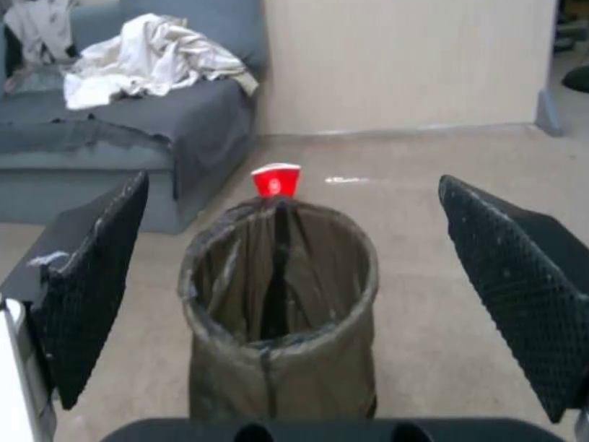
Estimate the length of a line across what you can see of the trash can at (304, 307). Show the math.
Physical size ≈ 20.9 cm
Endpoints: (184, 309), (372, 307)
Apparent size = √((372 - 184)² + (309 - 307)²) = 188 px
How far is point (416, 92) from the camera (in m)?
1.47
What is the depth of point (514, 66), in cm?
135.5
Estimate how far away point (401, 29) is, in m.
1.42
